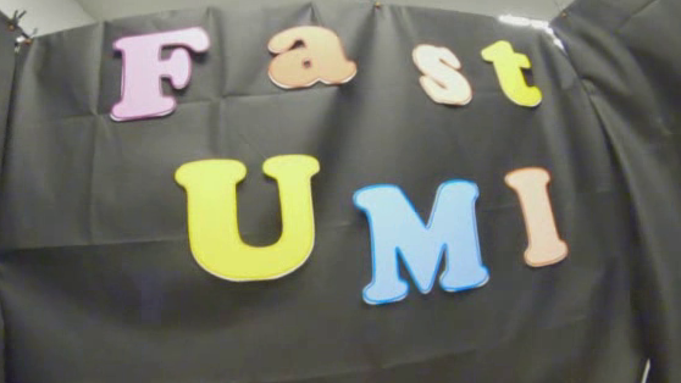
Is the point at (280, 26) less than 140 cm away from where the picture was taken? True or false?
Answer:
True
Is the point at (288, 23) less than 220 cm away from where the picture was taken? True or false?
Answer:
True
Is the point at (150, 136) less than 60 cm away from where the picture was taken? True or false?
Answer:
False
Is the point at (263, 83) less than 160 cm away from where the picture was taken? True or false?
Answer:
True
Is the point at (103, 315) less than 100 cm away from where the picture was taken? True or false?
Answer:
True
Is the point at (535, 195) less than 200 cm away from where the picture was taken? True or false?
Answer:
True
